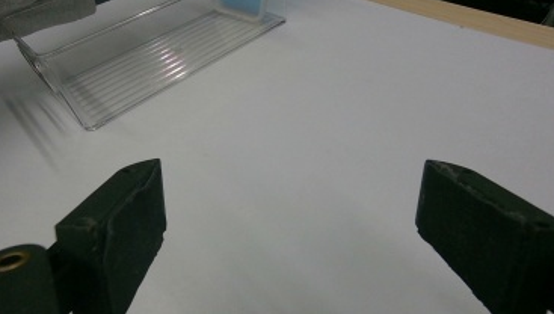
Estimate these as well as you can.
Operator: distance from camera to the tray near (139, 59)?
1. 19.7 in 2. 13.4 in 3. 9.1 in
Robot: 2
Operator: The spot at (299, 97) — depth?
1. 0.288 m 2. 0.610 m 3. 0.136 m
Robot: 1
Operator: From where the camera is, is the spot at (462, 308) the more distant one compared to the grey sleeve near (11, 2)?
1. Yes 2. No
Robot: 2
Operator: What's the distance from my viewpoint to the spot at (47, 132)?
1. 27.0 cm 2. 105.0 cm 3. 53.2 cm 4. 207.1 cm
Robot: 1
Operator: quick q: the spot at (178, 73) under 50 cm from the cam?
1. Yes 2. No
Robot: 1
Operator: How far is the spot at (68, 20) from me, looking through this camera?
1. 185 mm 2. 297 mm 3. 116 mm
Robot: 2
